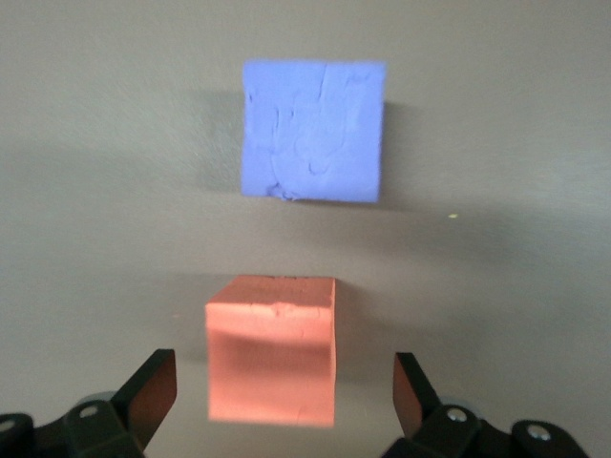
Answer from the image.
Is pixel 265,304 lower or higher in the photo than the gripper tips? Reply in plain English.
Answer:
Pixel 265,304 is higher in the photo.
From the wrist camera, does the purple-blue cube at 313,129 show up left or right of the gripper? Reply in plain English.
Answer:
The purple-blue cube at 313,129? right.
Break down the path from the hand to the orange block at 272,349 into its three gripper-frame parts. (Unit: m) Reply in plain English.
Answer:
The fingertips need to go 0.007 metres left, 0.006 metres up and 0.011 metres forward.
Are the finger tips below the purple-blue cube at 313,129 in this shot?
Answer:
Yes.
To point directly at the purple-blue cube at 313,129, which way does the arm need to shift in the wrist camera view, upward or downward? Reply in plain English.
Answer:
In the picture, up.
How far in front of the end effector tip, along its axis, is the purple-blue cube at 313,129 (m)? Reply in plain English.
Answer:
0.007 metres more.
